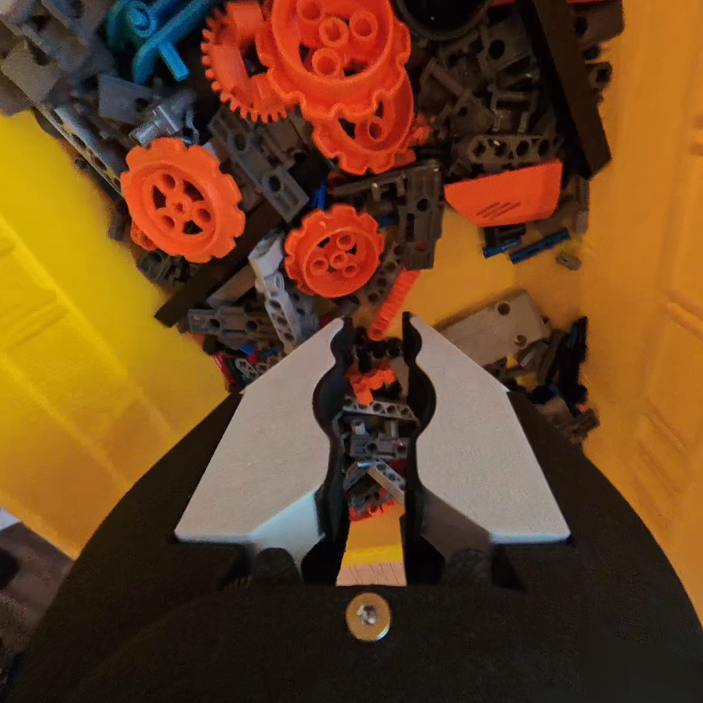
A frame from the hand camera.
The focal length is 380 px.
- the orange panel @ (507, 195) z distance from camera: 12.9 centimetres
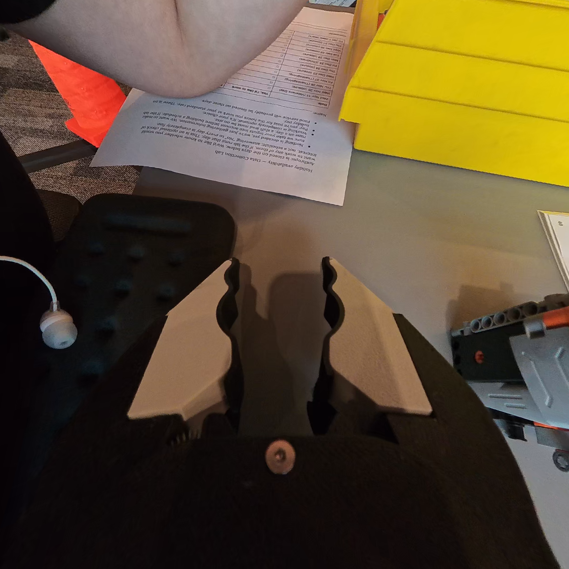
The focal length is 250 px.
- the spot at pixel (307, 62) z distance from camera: 25.4 centimetres
